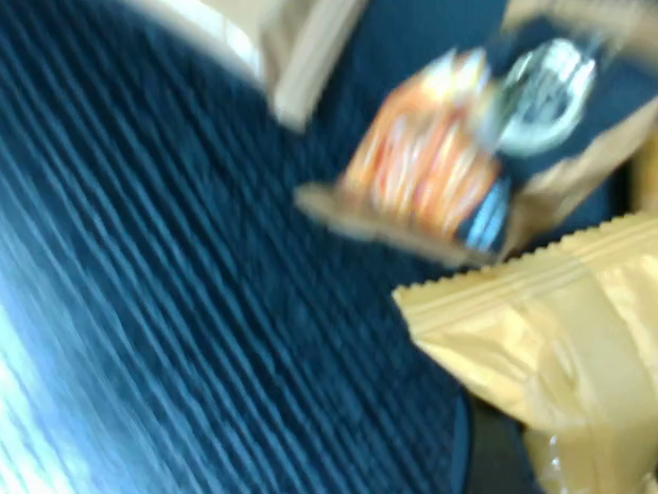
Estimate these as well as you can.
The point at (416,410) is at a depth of 16.2cm.
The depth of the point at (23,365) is 16.1cm.
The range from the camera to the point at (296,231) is 16.3cm.
